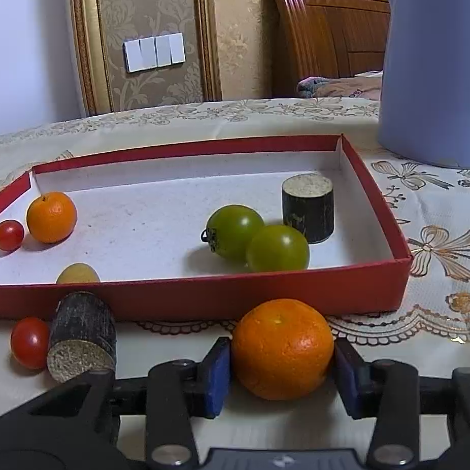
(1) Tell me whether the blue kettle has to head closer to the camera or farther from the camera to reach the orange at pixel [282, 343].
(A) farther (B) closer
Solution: B
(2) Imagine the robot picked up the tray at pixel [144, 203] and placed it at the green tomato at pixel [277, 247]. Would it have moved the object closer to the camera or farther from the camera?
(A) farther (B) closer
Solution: B
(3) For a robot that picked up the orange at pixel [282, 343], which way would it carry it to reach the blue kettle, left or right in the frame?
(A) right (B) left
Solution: A
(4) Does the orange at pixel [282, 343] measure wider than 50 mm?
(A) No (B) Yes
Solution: A
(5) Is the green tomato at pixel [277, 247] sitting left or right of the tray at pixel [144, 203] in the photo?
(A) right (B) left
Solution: A
